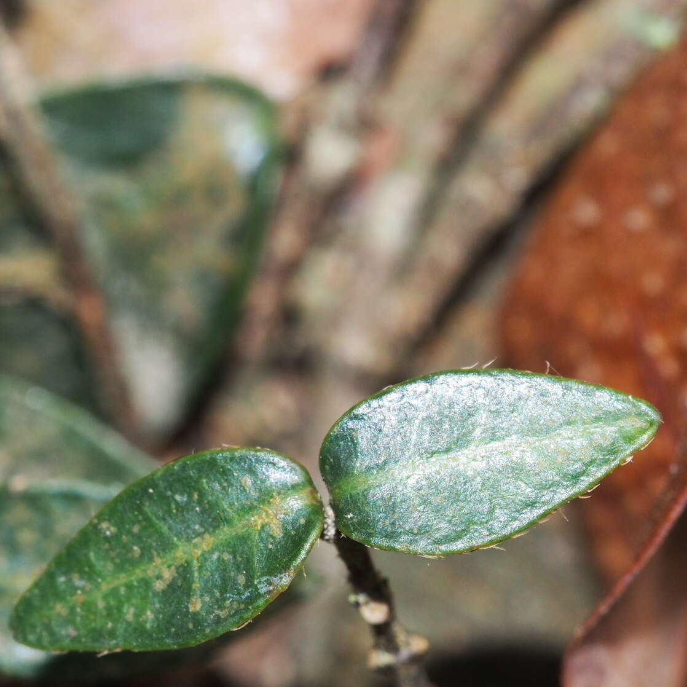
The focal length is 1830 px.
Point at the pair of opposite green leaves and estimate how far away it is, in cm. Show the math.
Pixel: (373, 486)
Endpoints: (11, 622), (640, 400)
Apparent size = sqrt((640 - 11)**2 + (622 - 400)**2) = 667 px
Physical size ~ 2.3 cm
Distance from the camera = focal length * physical size / apparent size = 1830 * 2.3 / 667 = 6.3 cm
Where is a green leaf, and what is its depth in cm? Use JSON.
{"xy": [138, 229], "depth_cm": 10.1}
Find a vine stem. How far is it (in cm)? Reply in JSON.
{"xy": [396, 653], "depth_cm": 7.2}
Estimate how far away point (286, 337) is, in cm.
11.9
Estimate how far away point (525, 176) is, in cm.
11.0
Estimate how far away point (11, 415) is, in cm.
9.2
